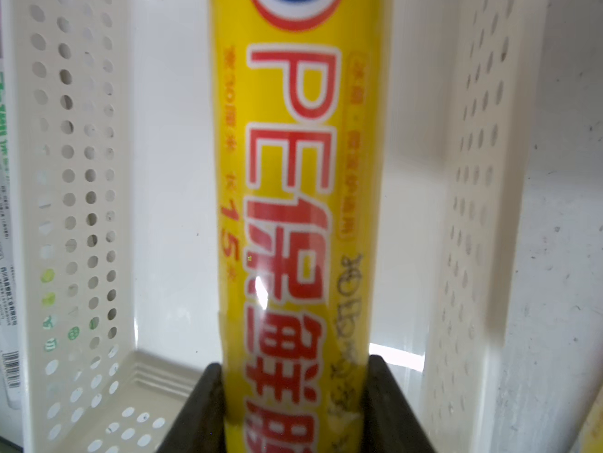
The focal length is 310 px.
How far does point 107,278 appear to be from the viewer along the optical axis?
0.776ft

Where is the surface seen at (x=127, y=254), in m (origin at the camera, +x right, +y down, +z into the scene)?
(-0.141, 0.020, 0.245)

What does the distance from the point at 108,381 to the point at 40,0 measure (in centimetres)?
25.2

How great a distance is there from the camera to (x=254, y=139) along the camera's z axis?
60 mm

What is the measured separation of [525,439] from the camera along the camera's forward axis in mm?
203

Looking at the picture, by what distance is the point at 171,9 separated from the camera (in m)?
0.21

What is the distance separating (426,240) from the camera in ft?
0.64

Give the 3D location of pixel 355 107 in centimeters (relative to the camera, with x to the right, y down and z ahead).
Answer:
(1.0, -2.2, 6.0)

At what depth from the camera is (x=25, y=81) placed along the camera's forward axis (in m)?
0.17

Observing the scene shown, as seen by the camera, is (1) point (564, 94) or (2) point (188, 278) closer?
(1) point (564, 94)

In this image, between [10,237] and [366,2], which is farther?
[10,237]

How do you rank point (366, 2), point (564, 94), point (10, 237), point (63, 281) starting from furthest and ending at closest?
point (10, 237) → point (63, 281) → point (564, 94) → point (366, 2)

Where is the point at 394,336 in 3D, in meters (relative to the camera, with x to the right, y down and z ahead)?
(0.060, 0.066, 0.207)

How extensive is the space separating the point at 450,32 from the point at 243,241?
0.18 metres

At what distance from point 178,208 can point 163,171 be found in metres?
0.03

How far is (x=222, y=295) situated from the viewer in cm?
7.3

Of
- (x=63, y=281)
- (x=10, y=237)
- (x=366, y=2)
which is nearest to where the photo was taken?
(x=366, y=2)

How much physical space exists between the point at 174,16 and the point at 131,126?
8.2 cm

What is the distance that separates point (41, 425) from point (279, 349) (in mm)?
239

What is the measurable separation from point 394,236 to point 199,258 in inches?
5.60

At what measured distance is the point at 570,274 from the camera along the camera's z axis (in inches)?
7.19

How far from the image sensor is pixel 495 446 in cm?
20.7

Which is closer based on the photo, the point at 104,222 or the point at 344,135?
the point at 344,135
